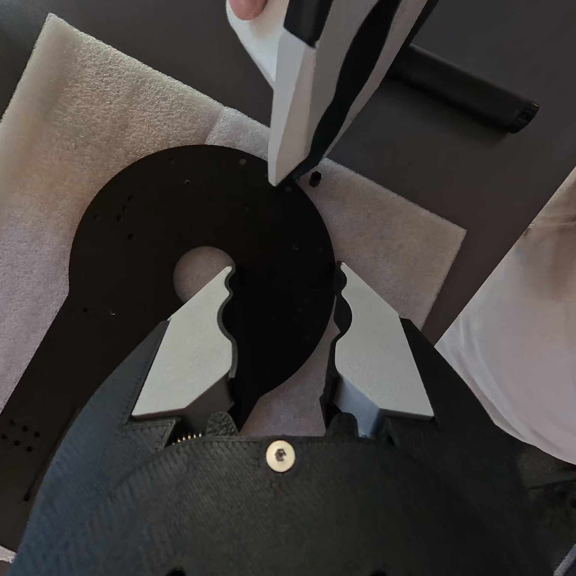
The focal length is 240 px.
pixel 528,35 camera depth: 6.1 inches
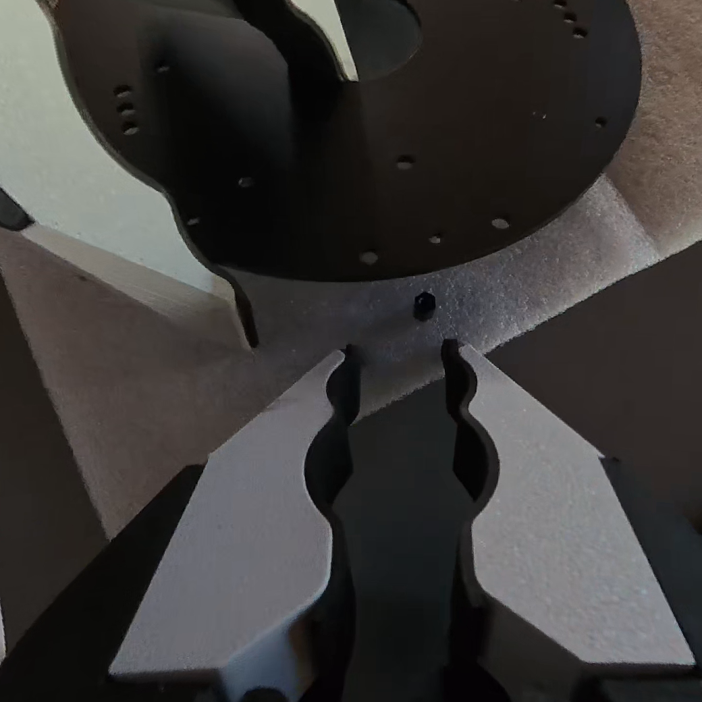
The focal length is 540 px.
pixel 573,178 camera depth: 5.2 inches
